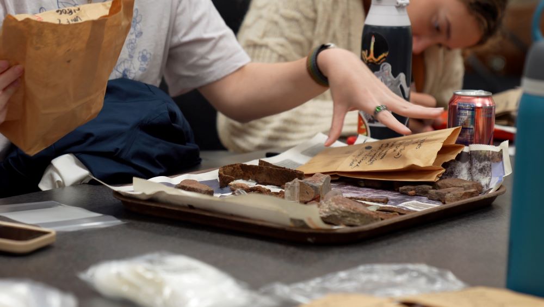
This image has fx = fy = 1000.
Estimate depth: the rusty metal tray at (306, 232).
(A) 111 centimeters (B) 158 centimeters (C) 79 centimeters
A
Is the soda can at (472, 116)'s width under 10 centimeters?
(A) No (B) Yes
B
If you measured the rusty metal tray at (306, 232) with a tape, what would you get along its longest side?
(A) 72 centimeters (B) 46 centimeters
B
